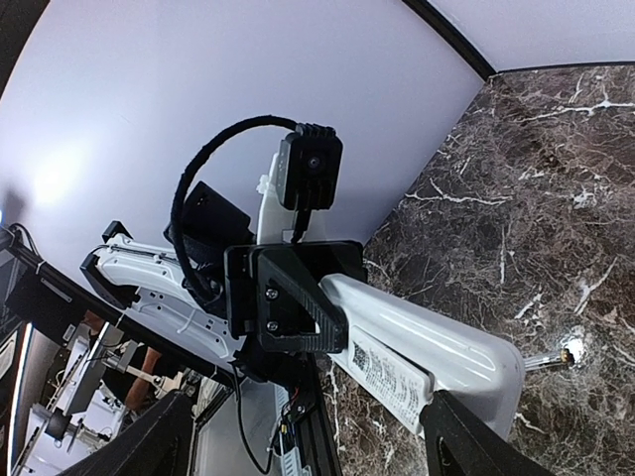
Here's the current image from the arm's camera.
Is point (334,442) more in the foreground than point (191,396)? -> yes
What distance separates point (544,227) from the camera? In millimeters, please. -> 339mm
camera-to-point (281,129) minus camera-to-point (397,350)? In millimeters, please. -> 548mm
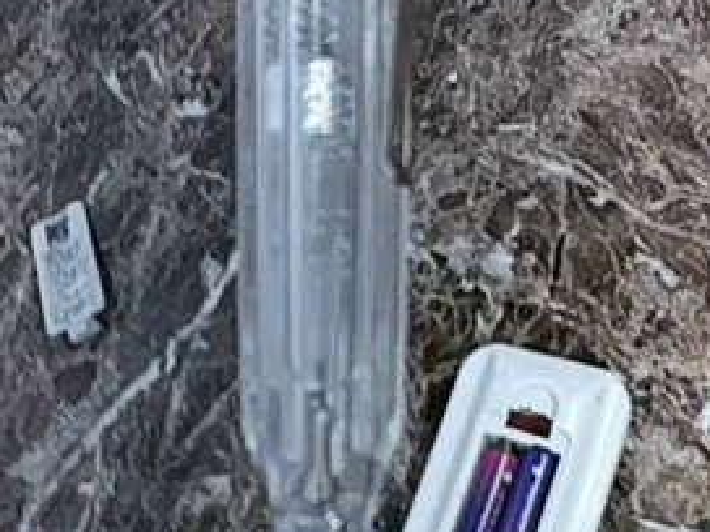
Is point (471,160) more in the foreground than point (546,507)? -> no
What distance separates point (262,220) from the camera? In millimeters, please. -> 72mm
